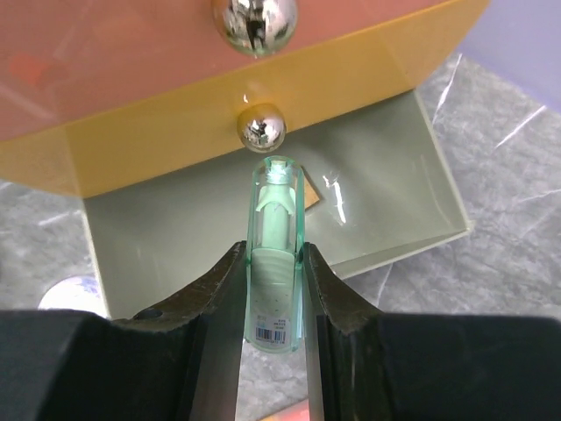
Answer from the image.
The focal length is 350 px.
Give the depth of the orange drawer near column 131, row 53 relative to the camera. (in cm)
9.9 centimeters
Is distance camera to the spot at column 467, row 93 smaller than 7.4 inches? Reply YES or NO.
NO
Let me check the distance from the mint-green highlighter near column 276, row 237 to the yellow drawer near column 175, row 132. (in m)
0.065 meters
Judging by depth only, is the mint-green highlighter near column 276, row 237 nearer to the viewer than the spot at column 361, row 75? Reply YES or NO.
YES
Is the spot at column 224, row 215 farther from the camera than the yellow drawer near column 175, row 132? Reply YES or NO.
YES
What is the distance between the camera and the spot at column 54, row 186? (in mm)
165 millimeters
